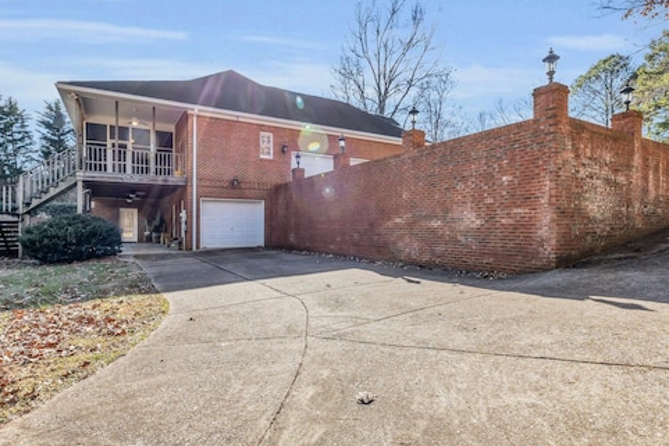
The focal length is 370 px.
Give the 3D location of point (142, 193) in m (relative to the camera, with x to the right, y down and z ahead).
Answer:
(-9.62, -1.46, 18.93)

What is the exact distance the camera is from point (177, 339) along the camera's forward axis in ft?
13.2

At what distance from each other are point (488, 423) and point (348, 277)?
5.61 metres

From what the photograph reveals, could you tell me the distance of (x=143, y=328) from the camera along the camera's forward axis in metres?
4.54

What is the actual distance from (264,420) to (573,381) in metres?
2.08

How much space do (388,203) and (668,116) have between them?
19.6 m

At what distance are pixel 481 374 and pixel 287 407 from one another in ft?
4.75

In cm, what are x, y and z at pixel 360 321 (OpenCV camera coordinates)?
(31, 116, 439)

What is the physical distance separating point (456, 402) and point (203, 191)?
14040 mm

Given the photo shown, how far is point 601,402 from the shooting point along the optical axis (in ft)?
7.34

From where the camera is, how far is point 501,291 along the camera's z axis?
18.7ft

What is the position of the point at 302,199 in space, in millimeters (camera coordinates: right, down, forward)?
(-1193, -880, 14032)

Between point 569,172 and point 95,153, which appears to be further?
point 95,153

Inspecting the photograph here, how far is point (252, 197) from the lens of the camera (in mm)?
16002

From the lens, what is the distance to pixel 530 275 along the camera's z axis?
6532 mm

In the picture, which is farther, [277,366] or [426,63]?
[426,63]

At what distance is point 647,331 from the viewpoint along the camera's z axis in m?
3.40

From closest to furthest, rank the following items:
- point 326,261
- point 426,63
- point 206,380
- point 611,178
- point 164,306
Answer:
point 206,380, point 164,306, point 611,178, point 326,261, point 426,63

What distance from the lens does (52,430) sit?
2.29m

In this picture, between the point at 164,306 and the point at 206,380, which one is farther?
the point at 164,306

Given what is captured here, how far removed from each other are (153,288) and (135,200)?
696 inches

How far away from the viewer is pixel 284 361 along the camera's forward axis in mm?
3232

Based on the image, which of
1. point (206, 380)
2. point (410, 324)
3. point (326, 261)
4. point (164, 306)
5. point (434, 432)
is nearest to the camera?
point (434, 432)
